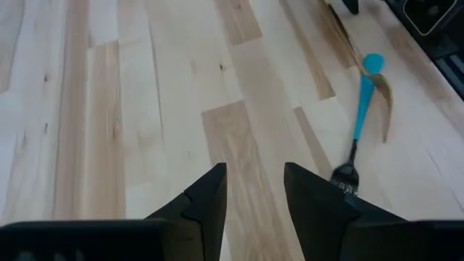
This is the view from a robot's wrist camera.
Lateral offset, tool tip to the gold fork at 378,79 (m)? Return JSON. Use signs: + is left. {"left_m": -0.127}
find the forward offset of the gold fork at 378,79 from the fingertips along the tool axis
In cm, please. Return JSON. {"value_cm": 13.2}
